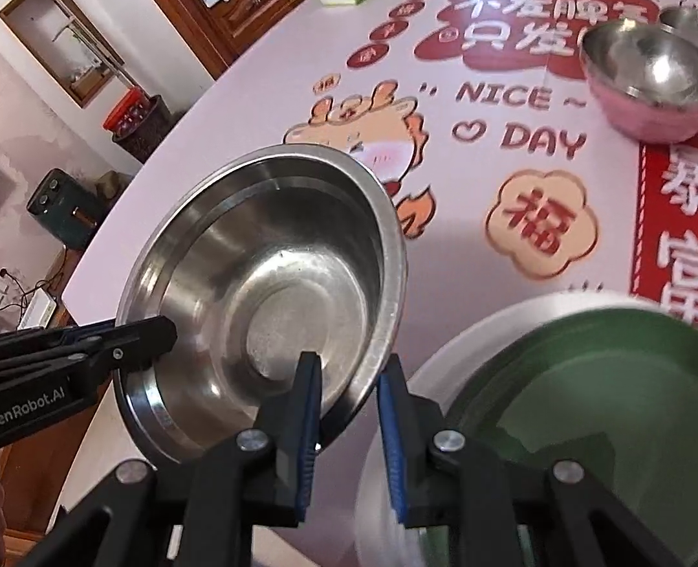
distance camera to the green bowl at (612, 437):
6 inches
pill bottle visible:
false
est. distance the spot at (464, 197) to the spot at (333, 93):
9 inches
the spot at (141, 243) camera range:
17 inches
